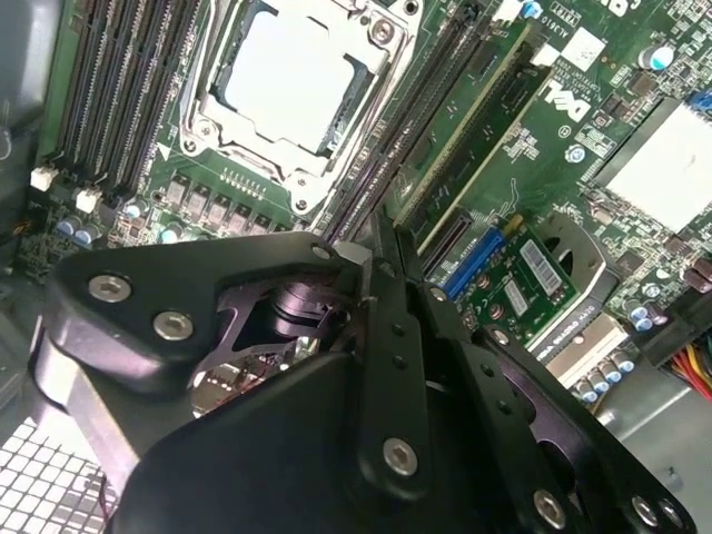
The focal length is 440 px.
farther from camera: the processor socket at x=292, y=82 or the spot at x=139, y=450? The processor socket at x=292, y=82.
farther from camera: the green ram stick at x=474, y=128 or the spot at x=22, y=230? The spot at x=22, y=230.
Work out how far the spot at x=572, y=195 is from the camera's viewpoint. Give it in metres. 0.201 m.
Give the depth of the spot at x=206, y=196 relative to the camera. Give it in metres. 0.208 m.
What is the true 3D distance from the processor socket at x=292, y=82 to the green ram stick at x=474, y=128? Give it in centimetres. 7.8 cm.
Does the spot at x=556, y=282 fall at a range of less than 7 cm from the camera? No.
